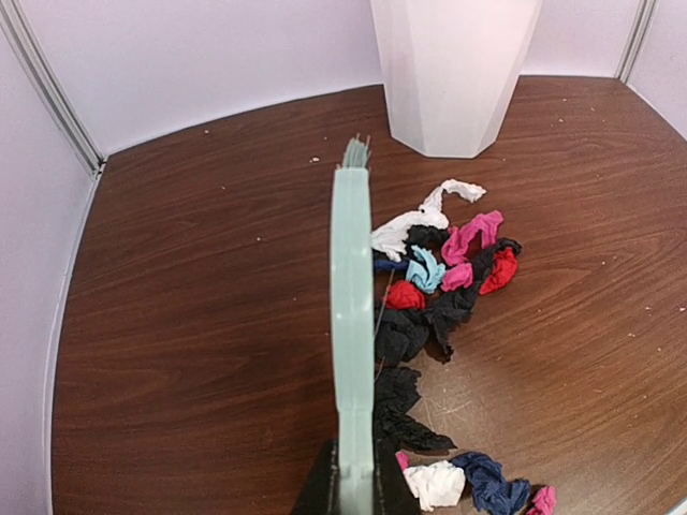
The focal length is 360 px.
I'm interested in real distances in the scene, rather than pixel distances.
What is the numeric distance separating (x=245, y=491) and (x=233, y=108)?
1.854 ft

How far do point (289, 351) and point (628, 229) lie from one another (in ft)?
1.434

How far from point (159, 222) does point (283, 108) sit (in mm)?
274

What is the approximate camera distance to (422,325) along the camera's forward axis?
306 mm

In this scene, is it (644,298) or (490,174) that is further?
(490,174)

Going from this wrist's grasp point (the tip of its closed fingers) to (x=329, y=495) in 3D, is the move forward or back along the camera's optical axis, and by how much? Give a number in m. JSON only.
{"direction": "back", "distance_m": 0.026}

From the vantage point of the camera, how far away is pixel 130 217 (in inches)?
17.09

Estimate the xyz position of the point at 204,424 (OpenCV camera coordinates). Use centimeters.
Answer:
(-13.2, 13.9, 28.3)

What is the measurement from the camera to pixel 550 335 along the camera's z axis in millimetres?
309

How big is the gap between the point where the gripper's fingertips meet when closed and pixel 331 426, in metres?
0.203

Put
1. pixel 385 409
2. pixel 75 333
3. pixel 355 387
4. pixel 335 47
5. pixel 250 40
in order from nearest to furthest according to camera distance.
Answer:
pixel 355 387 < pixel 385 409 < pixel 75 333 < pixel 250 40 < pixel 335 47

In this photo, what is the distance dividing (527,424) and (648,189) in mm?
418

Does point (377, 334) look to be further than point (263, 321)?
No

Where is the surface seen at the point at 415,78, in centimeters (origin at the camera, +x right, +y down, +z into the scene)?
(7.0, -21.1, 36.0)

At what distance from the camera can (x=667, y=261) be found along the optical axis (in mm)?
342

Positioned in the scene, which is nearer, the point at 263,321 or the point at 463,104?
the point at 263,321

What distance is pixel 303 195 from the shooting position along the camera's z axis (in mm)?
427

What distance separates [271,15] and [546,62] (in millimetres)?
551

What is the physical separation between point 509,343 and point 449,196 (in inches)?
7.43

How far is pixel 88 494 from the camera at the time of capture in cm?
23.9

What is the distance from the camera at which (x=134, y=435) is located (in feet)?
0.905

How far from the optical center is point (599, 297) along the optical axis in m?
0.326

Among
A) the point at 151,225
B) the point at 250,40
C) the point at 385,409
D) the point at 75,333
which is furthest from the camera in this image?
the point at 250,40

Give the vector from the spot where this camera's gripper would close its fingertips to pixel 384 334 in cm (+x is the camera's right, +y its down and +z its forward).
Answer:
(2.6, 0.2, 20.4)

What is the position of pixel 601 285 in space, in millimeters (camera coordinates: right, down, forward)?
(273, 19, 333)

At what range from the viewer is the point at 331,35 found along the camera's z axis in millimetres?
500

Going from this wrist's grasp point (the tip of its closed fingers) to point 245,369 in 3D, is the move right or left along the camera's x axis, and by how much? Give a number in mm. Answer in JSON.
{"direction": "left", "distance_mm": 99}
